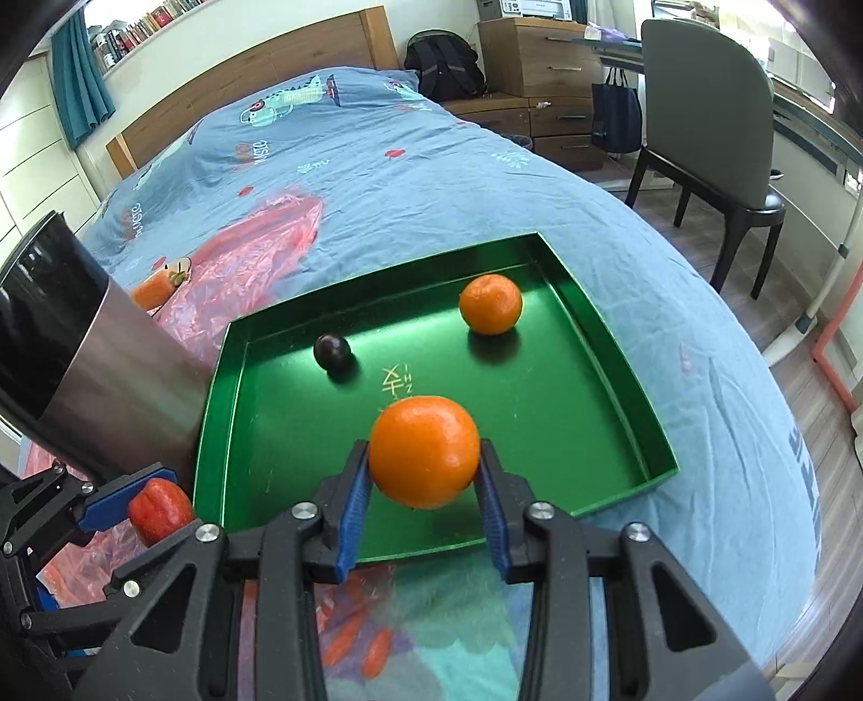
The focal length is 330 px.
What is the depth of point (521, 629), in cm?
12.6
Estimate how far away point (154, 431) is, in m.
0.17
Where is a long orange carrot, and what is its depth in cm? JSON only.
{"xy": [163, 283], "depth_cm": 36.7}
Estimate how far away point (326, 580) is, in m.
0.07
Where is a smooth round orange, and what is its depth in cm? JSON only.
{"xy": [424, 441], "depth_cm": 9.7}
